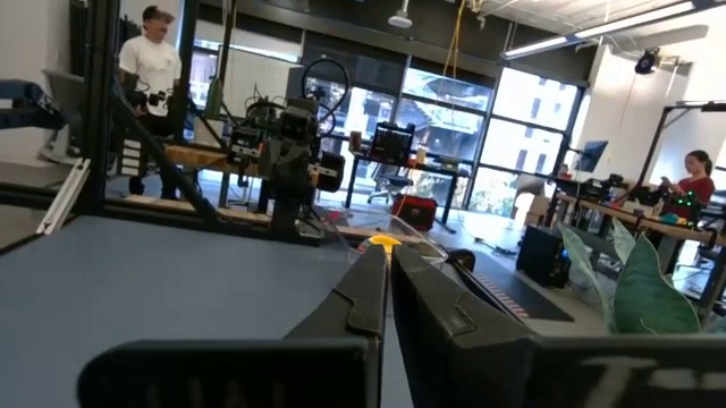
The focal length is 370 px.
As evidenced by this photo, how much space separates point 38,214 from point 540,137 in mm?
5195

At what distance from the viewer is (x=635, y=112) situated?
4428 mm

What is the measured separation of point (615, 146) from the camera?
4503 mm

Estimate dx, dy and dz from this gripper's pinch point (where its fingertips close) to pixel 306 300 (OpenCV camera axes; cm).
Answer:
(-8.4, 11.3, 39.1)

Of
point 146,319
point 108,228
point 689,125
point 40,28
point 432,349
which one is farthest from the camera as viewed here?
point 689,125

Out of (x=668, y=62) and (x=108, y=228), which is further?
(x=668, y=62)

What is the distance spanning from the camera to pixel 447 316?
0.213ft

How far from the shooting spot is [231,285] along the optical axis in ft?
1.637

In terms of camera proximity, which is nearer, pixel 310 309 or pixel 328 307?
pixel 328 307

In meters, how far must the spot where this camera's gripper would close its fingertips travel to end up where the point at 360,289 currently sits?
0.035

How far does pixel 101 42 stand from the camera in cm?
61.4

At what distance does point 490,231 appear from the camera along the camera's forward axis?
412.5 cm

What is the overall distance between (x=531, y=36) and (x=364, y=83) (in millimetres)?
2243

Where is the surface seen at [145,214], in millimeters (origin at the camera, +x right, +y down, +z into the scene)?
(-386, 20, 658)

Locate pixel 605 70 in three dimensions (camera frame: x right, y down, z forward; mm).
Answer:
(3042, -1656, 4550)

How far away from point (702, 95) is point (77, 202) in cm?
563.0

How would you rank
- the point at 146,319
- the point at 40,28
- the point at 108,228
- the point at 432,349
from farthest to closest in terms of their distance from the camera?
the point at 40,28, the point at 108,228, the point at 146,319, the point at 432,349

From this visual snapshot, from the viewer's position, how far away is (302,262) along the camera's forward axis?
62.5 centimetres

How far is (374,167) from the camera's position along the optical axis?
13.404 feet

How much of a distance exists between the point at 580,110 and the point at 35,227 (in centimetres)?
546.8

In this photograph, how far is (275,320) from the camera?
0.444 metres

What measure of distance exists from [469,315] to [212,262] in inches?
21.74

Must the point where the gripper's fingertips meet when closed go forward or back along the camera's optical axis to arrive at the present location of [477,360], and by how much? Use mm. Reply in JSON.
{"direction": "back", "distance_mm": 59}

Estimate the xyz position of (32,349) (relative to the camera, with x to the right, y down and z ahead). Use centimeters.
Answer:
(-29.3, 13.1, 32.6)

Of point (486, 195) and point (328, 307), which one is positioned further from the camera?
point (486, 195)

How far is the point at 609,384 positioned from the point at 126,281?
534 millimetres

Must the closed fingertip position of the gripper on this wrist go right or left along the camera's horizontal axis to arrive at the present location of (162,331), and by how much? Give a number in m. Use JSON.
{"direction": "left", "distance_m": 0.218}
